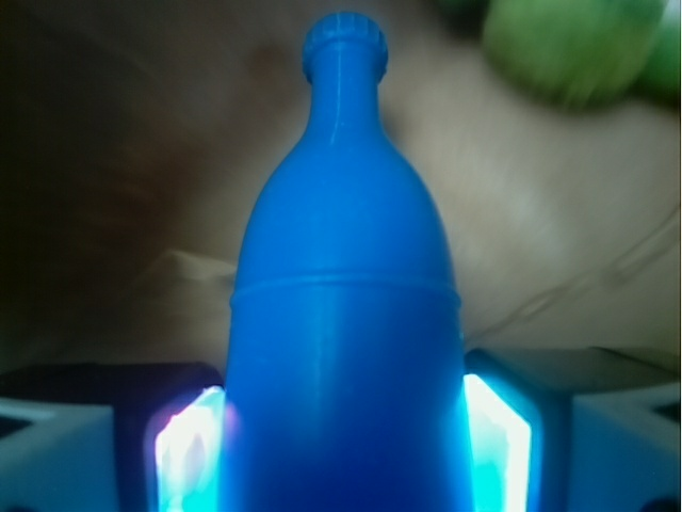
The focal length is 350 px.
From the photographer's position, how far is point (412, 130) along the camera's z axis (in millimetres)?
96

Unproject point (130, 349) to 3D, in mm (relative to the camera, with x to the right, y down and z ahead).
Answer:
(-59, 27, 105)

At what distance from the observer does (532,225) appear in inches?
3.37

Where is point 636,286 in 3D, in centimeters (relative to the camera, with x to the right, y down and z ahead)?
(7.5, 0.6, 7.8)

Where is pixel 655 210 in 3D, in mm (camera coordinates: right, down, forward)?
(82, -13, 79)

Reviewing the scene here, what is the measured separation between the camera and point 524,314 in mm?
84

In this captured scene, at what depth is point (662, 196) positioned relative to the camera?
0.079 meters

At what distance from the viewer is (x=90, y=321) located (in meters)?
0.108

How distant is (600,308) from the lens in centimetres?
8.0

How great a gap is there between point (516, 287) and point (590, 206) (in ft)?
0.091

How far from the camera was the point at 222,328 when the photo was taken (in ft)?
0.325

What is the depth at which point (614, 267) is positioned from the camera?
3.16 inches

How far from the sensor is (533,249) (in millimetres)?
85
